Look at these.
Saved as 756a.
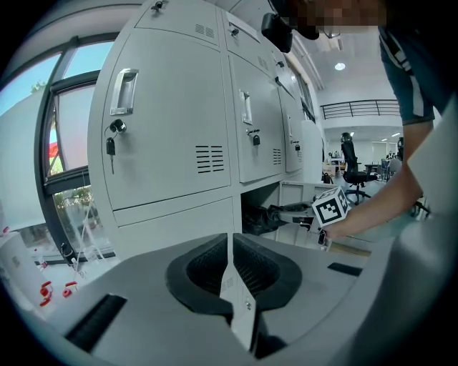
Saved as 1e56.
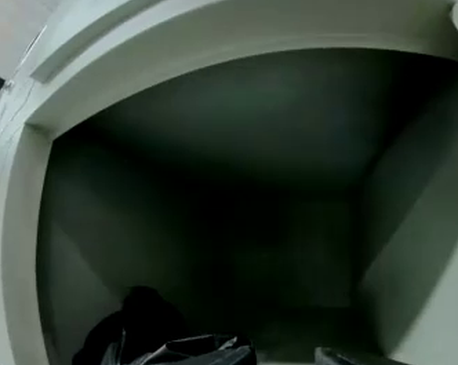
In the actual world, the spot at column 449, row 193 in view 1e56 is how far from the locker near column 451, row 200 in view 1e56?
I'd say 5mm.
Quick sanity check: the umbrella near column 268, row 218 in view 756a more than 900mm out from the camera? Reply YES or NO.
NO
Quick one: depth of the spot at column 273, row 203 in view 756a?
Roughly 535mm.
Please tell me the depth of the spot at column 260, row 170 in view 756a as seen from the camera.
The depth is 347mm.
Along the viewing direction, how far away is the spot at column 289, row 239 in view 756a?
The depth is 472mm.
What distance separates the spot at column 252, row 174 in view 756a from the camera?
I'd estimate 323mm.
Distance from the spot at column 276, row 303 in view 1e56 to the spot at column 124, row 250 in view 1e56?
approx 302mm
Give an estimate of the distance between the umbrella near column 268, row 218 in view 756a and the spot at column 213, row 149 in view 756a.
Around 293mm.
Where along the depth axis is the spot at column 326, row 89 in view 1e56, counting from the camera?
Its depth is about 143mm.
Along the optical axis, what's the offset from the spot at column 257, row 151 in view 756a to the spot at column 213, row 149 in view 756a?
About -87mm.
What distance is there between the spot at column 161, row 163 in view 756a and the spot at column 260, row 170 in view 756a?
roughly 282mm
